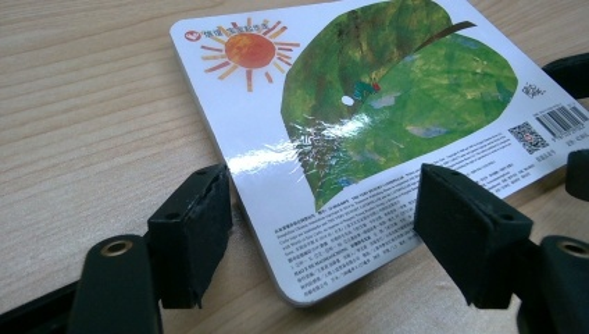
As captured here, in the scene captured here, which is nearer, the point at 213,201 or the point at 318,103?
the point at 213,201

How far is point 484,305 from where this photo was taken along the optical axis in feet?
0.222

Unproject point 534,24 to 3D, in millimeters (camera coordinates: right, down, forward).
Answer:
(180, -108, 226)

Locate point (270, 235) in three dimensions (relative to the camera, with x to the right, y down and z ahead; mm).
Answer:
(-7, 20, 87)

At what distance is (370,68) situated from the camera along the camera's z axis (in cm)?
13.6

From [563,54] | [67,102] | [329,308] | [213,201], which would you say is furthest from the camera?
[563,54]

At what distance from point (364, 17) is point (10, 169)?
167 mm

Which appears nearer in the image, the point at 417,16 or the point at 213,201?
the point at 213,201

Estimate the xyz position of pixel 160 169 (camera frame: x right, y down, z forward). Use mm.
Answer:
(-50, 1, 112)

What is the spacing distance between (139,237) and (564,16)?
13.21 inches

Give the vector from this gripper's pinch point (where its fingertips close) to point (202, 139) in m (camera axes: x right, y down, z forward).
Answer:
(-0.046, -0.018, 0.005)

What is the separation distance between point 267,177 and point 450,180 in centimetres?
5.2

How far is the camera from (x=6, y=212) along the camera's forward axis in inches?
3.74

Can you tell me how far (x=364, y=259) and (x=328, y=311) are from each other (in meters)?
0.024

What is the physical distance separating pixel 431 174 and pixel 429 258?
0.148ft

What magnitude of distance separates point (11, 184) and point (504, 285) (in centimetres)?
14.6

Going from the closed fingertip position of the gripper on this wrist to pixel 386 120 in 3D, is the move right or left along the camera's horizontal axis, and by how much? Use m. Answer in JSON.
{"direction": "right", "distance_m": 0.026}

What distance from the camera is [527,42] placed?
0.690 feet

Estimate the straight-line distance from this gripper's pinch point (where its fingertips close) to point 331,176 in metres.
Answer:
0.016

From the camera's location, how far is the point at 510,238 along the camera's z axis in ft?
0.206

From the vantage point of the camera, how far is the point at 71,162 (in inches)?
4.20

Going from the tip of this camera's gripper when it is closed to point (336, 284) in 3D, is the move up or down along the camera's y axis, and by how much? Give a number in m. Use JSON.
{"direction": "down", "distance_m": 0.025}

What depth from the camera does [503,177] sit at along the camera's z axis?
0.362 feet

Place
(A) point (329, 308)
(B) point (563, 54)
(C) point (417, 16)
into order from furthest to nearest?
(B) point (563, 54), (C) point (417, 16), (A) point (329, 308)

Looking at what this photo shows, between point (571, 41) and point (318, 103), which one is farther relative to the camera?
point (571, 41)

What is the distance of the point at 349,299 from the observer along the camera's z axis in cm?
10.1

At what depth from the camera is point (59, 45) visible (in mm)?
131
